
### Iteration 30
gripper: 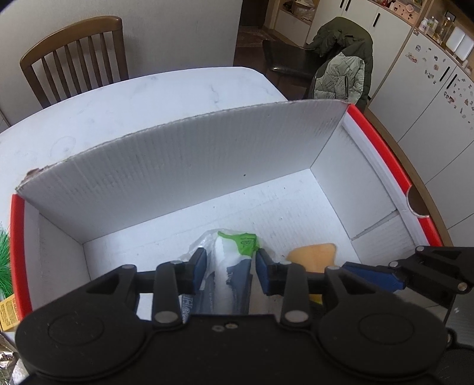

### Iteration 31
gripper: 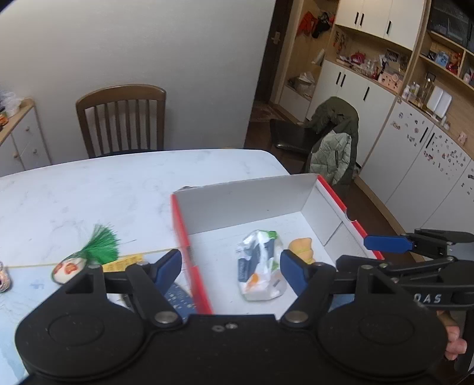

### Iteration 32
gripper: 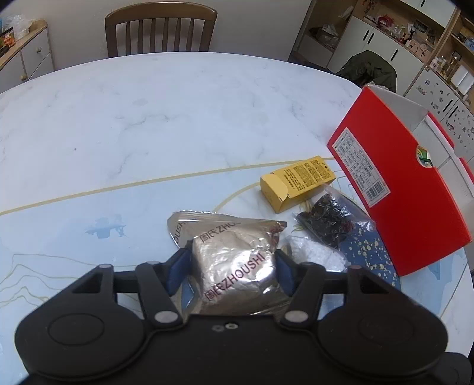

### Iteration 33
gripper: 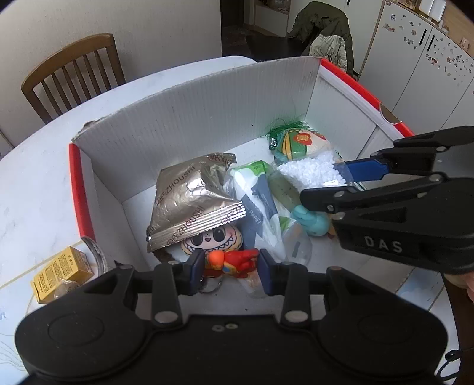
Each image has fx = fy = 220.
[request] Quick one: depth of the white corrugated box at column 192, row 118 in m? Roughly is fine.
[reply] 0.19 metres
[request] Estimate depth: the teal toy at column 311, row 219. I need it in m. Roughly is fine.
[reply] 0.17 metres
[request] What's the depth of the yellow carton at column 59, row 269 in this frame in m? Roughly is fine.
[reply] 0.16 metres
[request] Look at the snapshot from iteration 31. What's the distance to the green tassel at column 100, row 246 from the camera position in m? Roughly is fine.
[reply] 0.33 metres
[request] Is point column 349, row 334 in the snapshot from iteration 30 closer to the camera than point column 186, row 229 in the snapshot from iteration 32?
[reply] yes
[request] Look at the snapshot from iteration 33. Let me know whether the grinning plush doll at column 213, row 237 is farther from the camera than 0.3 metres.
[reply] no
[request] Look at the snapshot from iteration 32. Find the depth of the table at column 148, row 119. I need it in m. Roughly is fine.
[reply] 0.23 metres
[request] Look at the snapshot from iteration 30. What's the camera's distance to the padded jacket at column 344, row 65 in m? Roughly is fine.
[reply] 0.77 metres
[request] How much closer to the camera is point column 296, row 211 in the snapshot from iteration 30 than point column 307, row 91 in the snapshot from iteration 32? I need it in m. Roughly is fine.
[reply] 0.12 metres
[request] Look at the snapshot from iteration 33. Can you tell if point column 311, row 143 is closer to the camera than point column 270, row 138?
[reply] yes
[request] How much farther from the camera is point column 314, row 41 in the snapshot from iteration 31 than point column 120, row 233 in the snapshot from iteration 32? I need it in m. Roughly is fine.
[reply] 1.84 metres
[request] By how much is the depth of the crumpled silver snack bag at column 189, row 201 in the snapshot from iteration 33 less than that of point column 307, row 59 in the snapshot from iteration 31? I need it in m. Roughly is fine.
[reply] 1.96 metres
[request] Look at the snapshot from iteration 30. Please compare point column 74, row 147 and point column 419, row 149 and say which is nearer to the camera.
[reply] point column 74, row 147
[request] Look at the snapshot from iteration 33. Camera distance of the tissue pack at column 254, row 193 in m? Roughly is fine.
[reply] 0.18 metres
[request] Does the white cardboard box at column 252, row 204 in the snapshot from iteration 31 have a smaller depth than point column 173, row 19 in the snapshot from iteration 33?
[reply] yes
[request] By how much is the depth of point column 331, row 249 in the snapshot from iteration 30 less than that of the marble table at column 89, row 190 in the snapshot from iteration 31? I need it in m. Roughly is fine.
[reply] 0.25 metres
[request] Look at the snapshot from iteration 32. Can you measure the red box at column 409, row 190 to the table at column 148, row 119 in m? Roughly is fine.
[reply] 0.29 metres
